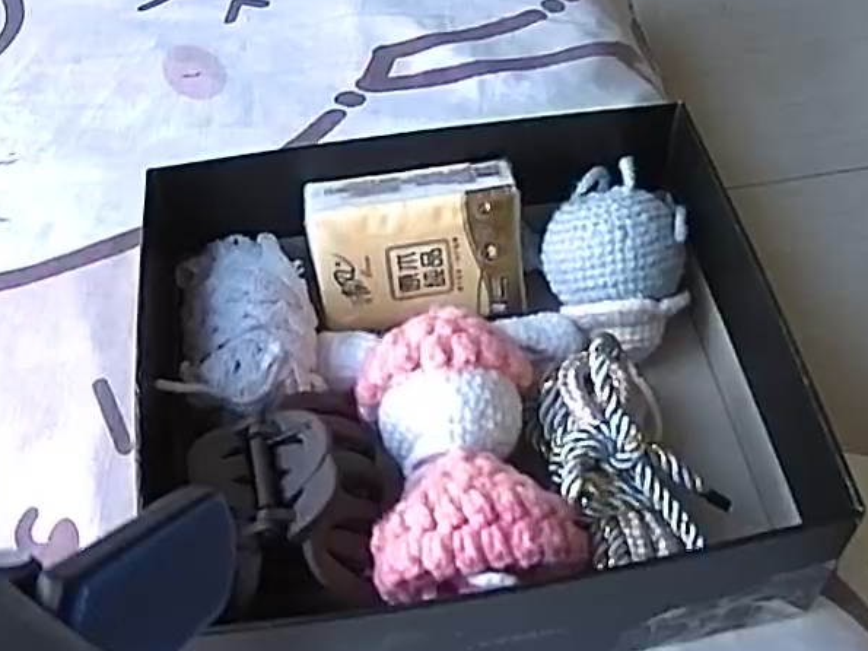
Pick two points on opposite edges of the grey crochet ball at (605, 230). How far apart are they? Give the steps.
True size ≈ 5.0 cm
Edge pixels: (544, 234), (685, 225)
Apparent size = √((685 - 544)² + (234 - 225)²) = 141 px
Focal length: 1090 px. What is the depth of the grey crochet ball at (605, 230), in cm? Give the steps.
Depth = focal length · true size / apparent size = 1090 · 5.0 / 141 = 38.7 cm
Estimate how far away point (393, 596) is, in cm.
29.7
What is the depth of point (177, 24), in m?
0.53
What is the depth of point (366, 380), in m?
0.34
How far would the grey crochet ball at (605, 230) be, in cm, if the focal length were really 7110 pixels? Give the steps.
Depth = focal length · true size / apparent size = 7110 · 5.0 / 141 = 252.1 cm
